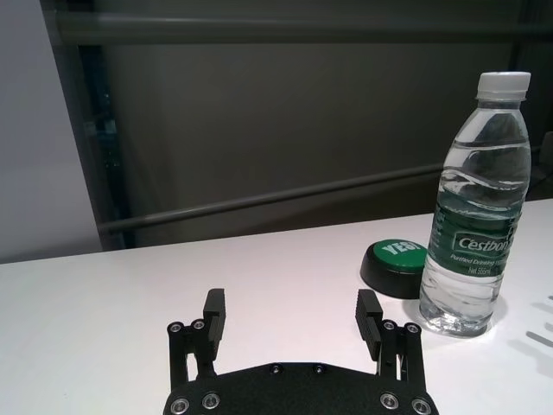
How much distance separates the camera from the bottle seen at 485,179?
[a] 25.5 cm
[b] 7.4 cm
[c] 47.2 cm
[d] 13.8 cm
a
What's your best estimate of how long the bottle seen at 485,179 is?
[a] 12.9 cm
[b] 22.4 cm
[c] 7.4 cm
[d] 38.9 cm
b
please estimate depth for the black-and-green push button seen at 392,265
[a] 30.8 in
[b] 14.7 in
b
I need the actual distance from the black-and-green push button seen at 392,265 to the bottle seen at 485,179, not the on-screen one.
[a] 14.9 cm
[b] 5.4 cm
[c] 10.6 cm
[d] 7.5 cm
a
